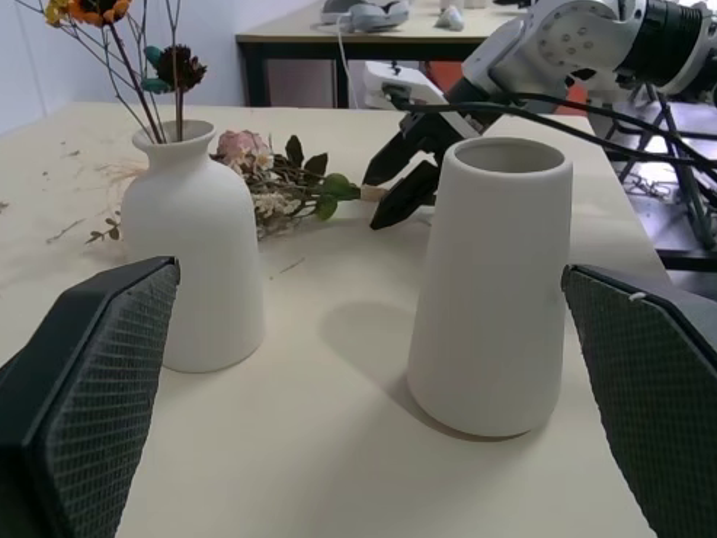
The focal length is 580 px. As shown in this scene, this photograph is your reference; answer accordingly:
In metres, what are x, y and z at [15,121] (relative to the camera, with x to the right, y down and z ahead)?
(-0.492, -0.212, 0.786)

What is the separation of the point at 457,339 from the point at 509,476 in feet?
0.232

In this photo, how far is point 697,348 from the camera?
0.231 ft

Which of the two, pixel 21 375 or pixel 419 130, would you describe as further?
pixel 419 130

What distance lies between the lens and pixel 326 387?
333 mm

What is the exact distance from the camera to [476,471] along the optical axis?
0.280m

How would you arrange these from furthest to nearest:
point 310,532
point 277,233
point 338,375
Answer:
point 277,233 → point 338,375 → point 310,532

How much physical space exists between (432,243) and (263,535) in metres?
0.150

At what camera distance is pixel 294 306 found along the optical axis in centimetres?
40.3

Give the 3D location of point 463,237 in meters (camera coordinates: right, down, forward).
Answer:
(0.045, -0.014, 0.251)

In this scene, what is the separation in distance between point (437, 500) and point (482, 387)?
55mm

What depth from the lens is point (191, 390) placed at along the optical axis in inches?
13.07

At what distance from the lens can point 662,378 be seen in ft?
0.245

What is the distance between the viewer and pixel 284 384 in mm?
336

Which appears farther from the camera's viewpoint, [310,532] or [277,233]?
[277,233]

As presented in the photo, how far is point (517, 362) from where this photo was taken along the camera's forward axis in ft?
0.860

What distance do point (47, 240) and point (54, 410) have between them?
506 millimetres

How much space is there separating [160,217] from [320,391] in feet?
0.431

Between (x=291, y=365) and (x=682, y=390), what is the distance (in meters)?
0.294

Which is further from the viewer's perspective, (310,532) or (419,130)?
(419,130)

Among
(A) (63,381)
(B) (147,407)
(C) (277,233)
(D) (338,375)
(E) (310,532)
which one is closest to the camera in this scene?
(A) (63,381)

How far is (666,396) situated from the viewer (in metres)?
0.074

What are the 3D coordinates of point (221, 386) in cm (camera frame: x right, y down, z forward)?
(-8.0, 6.8, 33.5)
